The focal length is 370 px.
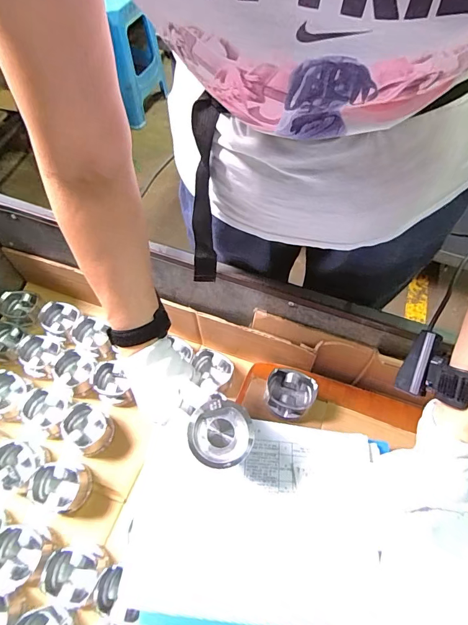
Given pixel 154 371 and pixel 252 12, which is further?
pixel 154 371

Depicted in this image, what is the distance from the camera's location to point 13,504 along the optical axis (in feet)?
1.876

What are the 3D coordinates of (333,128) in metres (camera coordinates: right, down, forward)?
(0.072, -0.134, 0.269)

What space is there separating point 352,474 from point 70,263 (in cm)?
56.9

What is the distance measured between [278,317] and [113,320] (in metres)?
0.252

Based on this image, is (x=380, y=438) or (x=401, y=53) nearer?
(x=401, y=53)

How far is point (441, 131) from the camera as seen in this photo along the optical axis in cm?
30.5

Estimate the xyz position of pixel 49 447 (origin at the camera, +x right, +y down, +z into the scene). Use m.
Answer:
(-0.296, 0.216, 0.594)

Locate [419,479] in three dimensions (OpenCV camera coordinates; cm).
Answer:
(19.8, 17.9, 39.6)

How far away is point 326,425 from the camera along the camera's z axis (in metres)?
0.576

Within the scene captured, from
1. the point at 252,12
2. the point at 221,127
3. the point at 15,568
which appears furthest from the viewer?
the point at 15,568

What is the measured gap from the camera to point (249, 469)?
486 mm

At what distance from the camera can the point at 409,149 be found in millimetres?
307

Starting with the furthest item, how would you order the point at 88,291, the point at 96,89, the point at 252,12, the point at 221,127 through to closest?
the point at 88,291 > the point at 221,127 > the point at 96,89 > the point at 252,12

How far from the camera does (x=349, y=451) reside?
0.512 meters

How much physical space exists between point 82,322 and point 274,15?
62.2 cm

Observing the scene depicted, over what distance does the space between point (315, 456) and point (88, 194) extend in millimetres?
422

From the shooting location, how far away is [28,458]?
0.563 m

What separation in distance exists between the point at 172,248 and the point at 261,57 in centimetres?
35.4

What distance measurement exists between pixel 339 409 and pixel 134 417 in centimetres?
34.2

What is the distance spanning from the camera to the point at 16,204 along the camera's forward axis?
0.593 metres

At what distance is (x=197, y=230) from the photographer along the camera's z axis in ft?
1.537
